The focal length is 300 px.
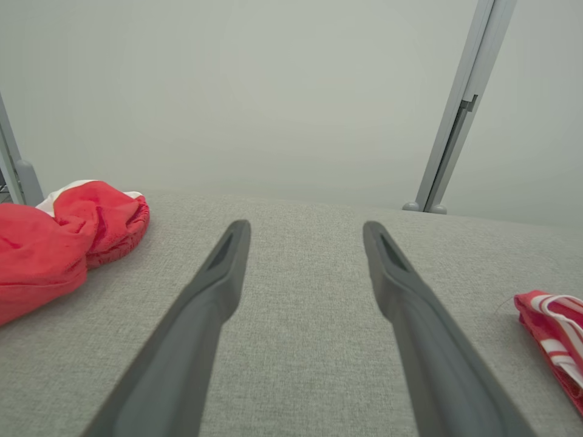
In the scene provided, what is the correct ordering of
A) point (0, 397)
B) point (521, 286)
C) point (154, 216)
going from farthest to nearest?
point (154, 216) > point (521, 286) > point (0, 397)

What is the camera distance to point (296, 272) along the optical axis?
276 millimetres

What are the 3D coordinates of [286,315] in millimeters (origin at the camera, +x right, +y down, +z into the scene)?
(-3, 75, 234)

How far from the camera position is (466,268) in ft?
0.962

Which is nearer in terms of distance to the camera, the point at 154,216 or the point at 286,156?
the point at 154,216

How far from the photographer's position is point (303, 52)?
0.565 metres

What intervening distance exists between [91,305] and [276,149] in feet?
1.656

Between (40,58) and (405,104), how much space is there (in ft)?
2.509

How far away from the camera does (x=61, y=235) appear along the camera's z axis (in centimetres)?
22.5

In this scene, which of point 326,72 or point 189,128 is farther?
point 189,128

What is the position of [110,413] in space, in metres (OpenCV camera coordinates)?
(-0.032, 0.034, 0.054)

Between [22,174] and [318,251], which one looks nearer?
[318,251]

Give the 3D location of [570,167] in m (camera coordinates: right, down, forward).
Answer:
(0.645, -0.117, 0.617)

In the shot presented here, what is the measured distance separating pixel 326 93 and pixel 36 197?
2.595 feet

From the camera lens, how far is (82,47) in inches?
23.67

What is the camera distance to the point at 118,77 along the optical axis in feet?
2.052

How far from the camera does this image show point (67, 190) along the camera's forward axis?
1.047 ft

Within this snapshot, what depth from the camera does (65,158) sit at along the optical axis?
2.422 ft

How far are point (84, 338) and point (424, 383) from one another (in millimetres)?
233

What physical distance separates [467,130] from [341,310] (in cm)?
56.7

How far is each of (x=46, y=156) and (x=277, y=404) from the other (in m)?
0.853

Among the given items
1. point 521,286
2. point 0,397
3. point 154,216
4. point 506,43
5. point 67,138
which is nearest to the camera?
point 0,397

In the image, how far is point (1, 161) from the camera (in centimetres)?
76.3
